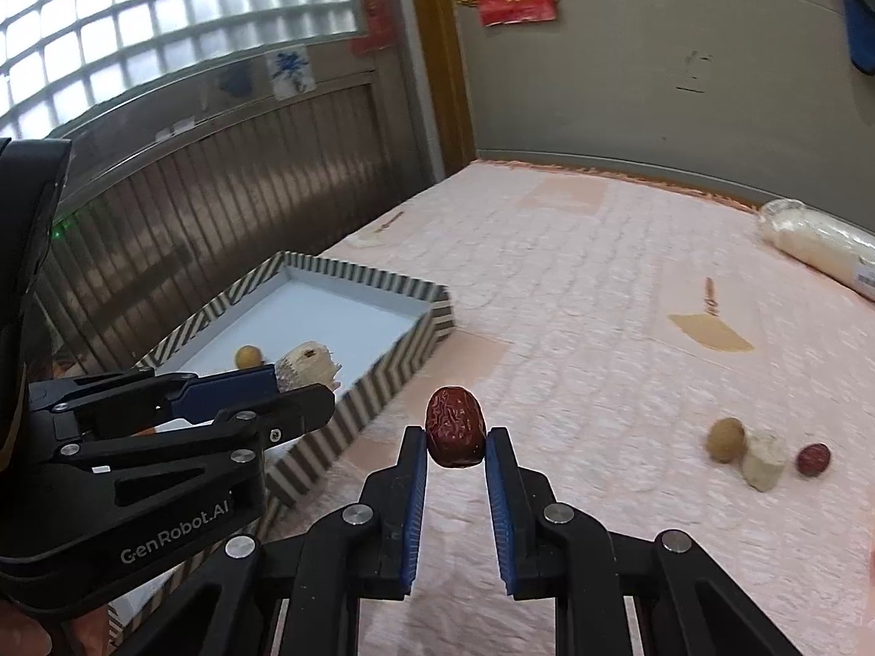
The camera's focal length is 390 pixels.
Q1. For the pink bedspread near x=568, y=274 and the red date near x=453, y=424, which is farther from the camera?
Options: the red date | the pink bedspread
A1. the pink bedspread

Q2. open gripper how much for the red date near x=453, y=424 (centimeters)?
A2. 2.0 centimeters

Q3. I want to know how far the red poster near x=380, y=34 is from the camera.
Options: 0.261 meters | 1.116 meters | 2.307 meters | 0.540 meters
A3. 0.540 meters

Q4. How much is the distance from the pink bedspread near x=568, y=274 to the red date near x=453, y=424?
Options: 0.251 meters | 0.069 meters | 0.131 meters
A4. 0.251 meters

